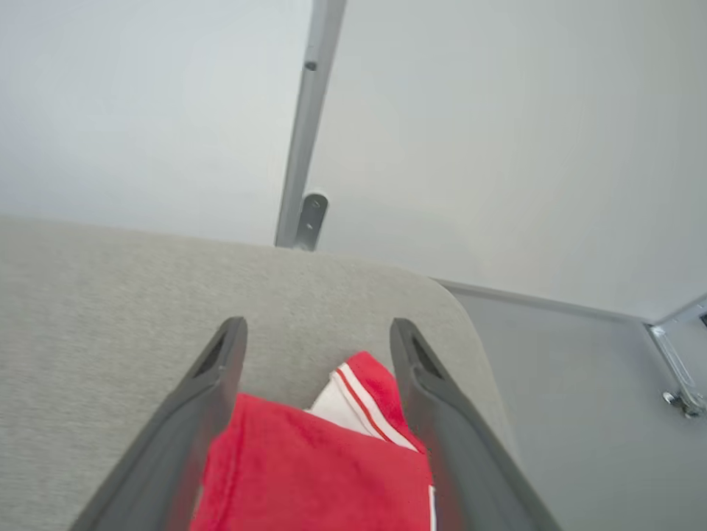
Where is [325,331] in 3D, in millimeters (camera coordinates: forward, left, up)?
(330, 26, -60)

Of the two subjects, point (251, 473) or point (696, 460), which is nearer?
point (251, 473)

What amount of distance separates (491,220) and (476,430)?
66.6 cm

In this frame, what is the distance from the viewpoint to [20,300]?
25.4 cm

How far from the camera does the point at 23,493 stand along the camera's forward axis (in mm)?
186

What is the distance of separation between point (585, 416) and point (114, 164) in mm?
962

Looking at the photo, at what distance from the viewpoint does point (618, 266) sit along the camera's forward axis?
2.720 ft

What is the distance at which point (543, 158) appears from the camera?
1.926ft

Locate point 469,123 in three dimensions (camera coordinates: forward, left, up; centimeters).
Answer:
(52.4, -16.0, 19.7)

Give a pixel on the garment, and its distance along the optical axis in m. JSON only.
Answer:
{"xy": [314, 473], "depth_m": 0.226}

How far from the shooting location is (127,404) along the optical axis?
9.26 inches

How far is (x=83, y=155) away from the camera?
469mm

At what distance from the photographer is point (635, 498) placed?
2.245 ft

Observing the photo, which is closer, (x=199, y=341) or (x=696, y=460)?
(x=199, y=341)

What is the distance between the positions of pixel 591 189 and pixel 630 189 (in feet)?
0.234

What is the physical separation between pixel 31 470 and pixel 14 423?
0.033 m

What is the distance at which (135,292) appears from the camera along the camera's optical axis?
0.293 meters

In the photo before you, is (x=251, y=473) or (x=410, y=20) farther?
(x=410, y=20)
